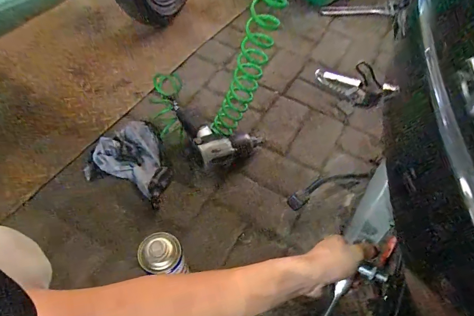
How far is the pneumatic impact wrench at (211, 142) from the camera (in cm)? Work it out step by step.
Opposite edges: (169, 99), (262, 143)
Physical span across the view ≈ 26.7 cm
Span in the image = √((262 − 169)² + (143 − 99)²) = 103 px
Focal length ≈ 310 px
Depth = focal length × physical span ÷ span in the image = 310 × 26.7 ÷ 103 = 80.4 cm
